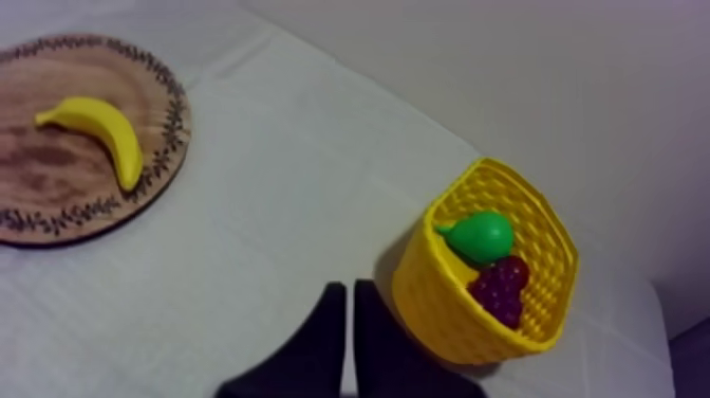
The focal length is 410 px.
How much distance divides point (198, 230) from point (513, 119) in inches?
19.50

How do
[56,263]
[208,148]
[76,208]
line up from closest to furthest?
[56,263]
[76,208]
[208,148]

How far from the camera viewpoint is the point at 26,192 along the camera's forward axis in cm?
27.8

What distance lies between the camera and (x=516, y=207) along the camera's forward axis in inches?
18.95

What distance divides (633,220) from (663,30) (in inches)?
14.19

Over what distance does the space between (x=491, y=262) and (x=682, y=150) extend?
44.4cm

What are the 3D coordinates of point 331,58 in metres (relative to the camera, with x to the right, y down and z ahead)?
(-0.055, -0.224, 0.624)

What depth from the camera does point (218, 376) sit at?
286mm

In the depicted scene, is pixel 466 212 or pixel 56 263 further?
pixel 466 212

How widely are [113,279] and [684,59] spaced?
0.79 m

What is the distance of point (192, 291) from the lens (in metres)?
0.32

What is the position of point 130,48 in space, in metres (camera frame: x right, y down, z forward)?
(-0.295, -0.188, 0.426)

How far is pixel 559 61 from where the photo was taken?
1.797ft

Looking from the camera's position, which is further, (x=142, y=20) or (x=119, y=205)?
(x=142, y=20)

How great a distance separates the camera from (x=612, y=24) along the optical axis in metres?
0.49

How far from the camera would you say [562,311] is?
37.1 cm

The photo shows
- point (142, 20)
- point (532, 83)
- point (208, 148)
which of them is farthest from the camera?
point (532, 83)

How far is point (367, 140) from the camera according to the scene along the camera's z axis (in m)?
0.54

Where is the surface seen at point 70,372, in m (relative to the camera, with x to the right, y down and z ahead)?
(-0.219, 0.128, 0.226)

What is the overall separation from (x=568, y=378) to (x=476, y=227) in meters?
0.24

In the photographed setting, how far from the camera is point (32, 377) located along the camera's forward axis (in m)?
0.21

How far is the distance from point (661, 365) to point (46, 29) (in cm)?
112.5

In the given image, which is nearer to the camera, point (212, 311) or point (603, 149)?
point (212, 311)
